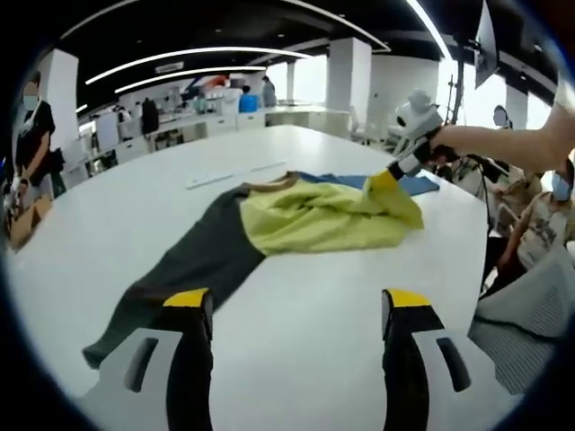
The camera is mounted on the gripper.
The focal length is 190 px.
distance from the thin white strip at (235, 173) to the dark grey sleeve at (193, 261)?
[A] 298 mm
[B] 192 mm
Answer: [A]
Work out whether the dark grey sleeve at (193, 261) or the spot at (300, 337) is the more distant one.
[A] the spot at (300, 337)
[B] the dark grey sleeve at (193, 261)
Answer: [B]
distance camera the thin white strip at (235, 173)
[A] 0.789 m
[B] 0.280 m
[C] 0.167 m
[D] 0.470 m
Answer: [D]
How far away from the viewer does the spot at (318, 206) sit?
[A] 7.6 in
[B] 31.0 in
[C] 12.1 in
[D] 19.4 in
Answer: [C]
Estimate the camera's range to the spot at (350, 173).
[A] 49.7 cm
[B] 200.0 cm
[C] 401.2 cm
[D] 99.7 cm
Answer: [A]
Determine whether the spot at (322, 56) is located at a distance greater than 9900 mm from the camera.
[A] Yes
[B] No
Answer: [B]
